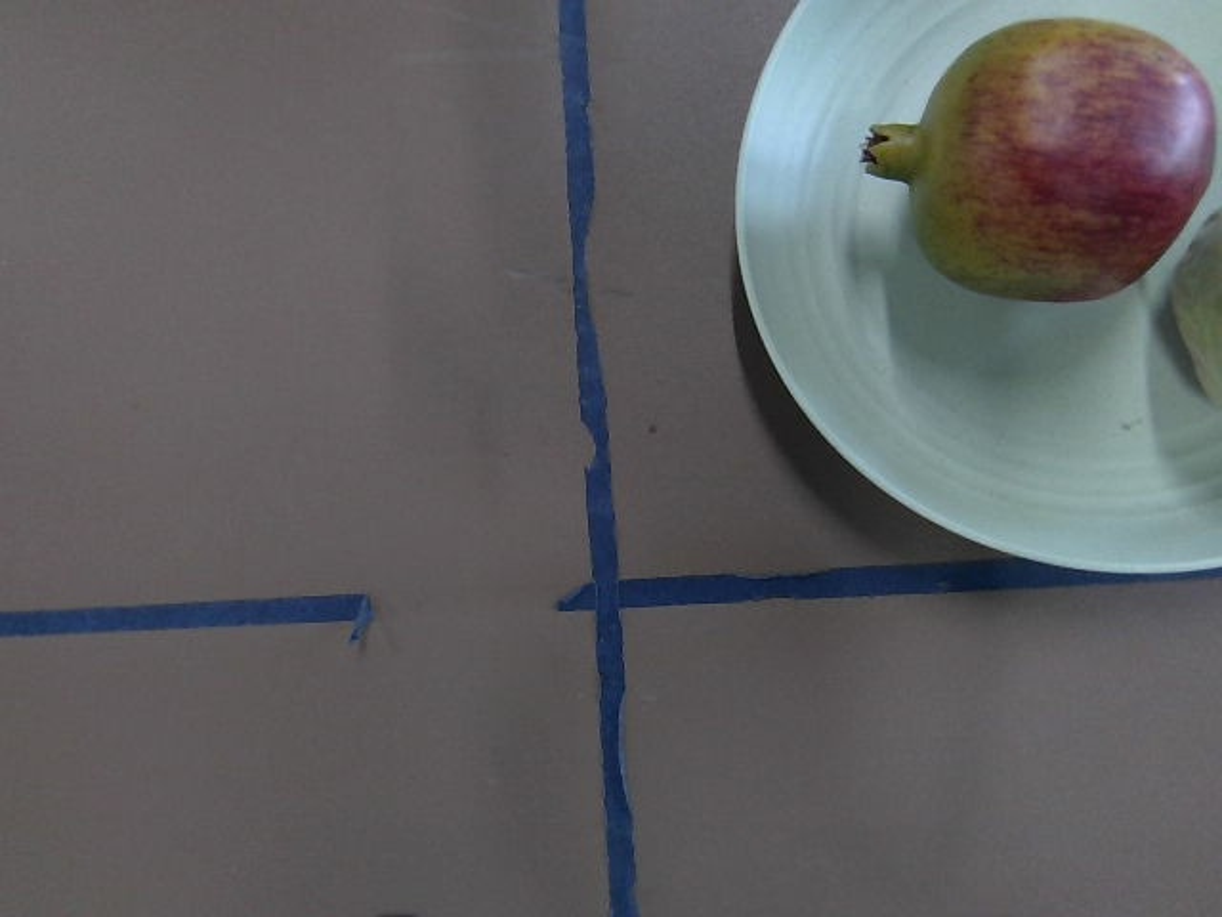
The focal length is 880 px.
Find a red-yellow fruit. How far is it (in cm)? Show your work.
Position in the image: (1054, 163)
Opposite edges: (968, 50), (1148, 268)
Size in the image = √((1148 − 968)² + (268 − 50)²) = 283 px
True size ≈ 7.5 cm
Distance = focal length × true size ÷ size in the image = 880 × 7.5 ÷ 283 = 23.3 cm
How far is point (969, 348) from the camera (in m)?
0.289
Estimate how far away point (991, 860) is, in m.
0.289
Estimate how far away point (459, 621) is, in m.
0.326
